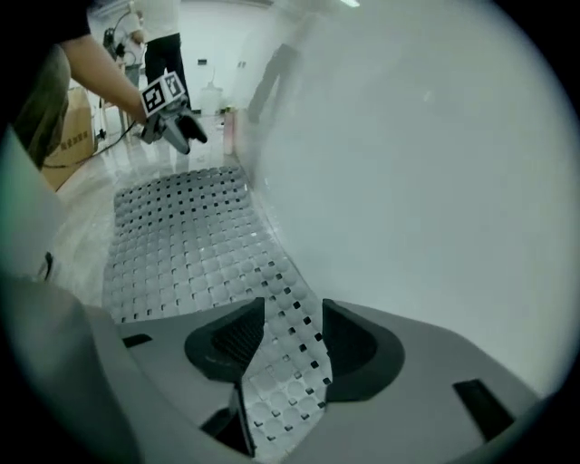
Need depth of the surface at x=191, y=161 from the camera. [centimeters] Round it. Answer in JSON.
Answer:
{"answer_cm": 45}
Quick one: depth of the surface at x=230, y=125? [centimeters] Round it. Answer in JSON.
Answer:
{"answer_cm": 49}
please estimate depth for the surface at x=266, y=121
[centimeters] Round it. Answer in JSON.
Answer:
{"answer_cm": 24}
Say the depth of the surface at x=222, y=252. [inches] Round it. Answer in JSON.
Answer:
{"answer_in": 9}
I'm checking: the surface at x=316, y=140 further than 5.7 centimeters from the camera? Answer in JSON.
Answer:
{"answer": true}
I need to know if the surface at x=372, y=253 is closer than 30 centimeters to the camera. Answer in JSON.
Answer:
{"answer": true}
